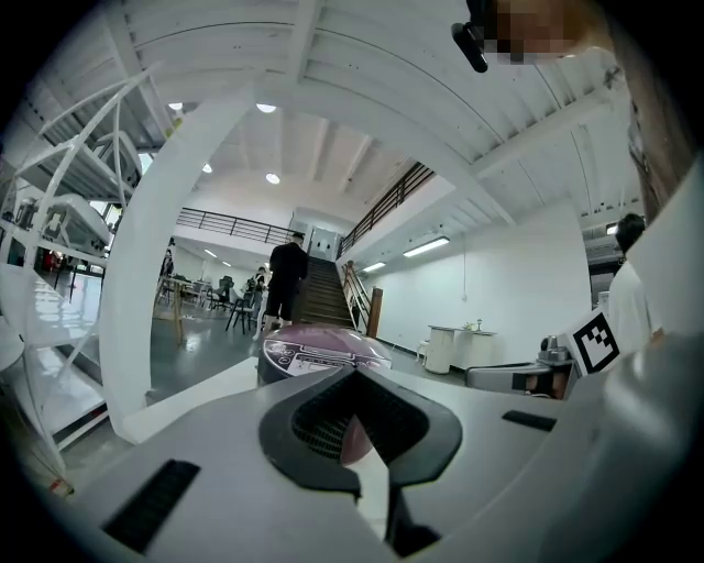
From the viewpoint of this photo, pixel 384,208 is 12.5ft away.
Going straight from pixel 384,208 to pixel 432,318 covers 9.1ft.
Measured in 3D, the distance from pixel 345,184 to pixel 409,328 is 20.2ft.
